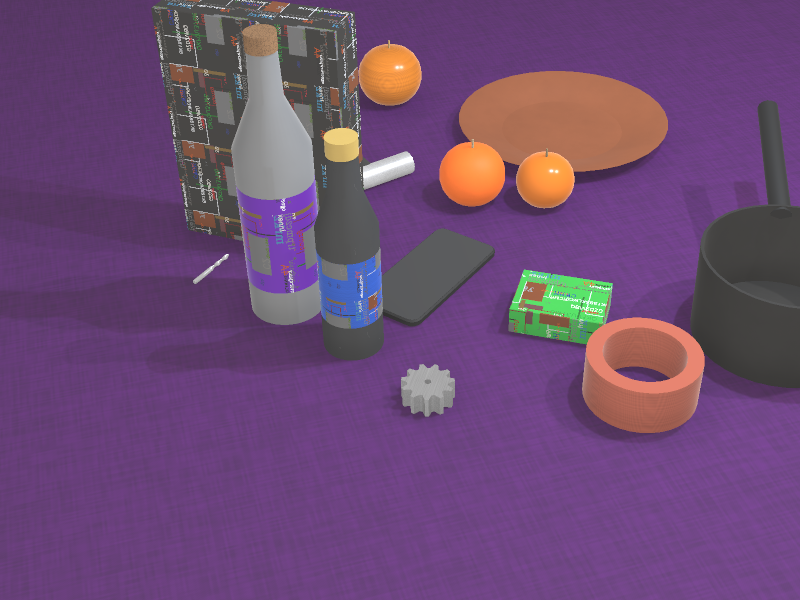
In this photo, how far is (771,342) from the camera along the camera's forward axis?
1029 millimetres

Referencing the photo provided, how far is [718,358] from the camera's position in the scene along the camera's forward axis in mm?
1080

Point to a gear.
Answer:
(427, 390)

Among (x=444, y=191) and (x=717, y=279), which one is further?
(x=444, y=191)

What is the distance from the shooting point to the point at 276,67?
1008 mm

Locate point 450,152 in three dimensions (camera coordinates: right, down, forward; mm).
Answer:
(58, -168, 1290)

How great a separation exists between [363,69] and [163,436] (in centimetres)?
64.2

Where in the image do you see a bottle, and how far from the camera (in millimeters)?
(275, 191), 1052 millimeters

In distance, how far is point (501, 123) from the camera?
1.459m

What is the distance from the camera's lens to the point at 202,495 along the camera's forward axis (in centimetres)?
96.7

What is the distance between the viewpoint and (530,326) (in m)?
1.119

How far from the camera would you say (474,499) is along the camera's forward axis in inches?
37.64

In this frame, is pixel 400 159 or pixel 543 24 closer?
pixel 400 159

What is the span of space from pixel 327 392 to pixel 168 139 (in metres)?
0.539

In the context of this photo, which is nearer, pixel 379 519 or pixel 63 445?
pixel 379 519

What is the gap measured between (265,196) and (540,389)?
0.314 meters

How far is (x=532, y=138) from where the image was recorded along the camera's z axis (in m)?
1.427

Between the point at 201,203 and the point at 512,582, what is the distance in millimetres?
583

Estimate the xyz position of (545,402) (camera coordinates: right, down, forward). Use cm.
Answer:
(13.5, 9.5, 104.8)
